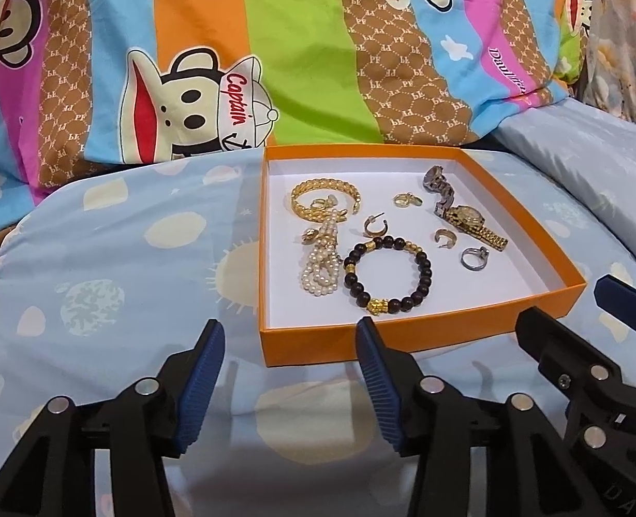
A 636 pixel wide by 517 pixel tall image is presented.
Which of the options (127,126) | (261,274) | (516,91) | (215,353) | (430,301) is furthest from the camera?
(516,91)

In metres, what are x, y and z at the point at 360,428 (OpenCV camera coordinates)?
(0.021, 0.077, 0.130)

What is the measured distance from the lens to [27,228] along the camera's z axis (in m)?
0.225

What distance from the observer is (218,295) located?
18.7 cm

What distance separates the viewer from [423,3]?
0.409 m

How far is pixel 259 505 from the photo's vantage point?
10.2 centimetres

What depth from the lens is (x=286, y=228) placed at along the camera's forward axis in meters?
0.237

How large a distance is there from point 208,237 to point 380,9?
46.4 cm

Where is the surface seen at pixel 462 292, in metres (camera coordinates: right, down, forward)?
(0.096, 0.023, 0.195)

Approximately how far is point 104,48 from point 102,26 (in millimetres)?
37

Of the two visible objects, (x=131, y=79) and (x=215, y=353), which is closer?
(x=215, y=353)

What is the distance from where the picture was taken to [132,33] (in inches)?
11.23

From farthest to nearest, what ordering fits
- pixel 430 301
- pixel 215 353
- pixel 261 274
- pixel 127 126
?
pixel 127 126, pixel 430 301, pixel 261 274, pixel 215 353

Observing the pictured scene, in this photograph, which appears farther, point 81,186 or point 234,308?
point 81,186

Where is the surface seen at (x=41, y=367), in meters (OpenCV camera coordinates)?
(-0.165, 0.071, 0.131)

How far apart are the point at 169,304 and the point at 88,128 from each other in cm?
34.5

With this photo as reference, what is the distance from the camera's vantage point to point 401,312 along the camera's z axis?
18.1 centimetres

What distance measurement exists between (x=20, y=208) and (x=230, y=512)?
1.689 feet

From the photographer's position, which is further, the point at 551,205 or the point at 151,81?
the point at 151,81

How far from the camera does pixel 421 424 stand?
0.070 metres

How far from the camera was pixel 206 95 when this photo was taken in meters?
0.350

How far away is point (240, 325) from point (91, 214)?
0.198 metres

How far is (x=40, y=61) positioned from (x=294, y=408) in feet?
1.975
